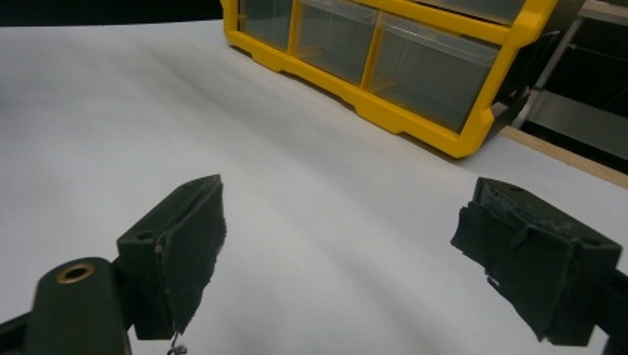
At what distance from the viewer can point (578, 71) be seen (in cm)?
130.3

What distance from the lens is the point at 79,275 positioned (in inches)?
2.46

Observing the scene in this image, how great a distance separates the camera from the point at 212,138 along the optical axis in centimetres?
28.6

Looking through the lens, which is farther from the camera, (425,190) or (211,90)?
(211,90)

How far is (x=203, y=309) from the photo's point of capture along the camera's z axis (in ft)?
0.532

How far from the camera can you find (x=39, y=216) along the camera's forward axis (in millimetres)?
194

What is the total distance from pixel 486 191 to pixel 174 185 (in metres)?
0.205

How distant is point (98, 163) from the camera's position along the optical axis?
23.9 centimetres

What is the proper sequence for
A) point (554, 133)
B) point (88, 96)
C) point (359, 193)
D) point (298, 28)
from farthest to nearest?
point (554, 133) → point (298, 28) → point (88, 96) → point (359, 193)

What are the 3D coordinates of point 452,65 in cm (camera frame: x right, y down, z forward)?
(12.3, -9.8, 28.3)

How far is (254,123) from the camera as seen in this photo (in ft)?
1.038

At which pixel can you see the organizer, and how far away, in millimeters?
(415, 111), 325 millimeters

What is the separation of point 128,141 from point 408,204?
9.16 inches

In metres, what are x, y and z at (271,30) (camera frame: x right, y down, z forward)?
(-0.056, -0.197, 0.431)

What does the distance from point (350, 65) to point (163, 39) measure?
0.986ft

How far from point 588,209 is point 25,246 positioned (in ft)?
1.352

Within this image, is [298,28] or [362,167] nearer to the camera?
[362,167]

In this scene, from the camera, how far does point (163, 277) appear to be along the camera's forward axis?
6.5 centimetres
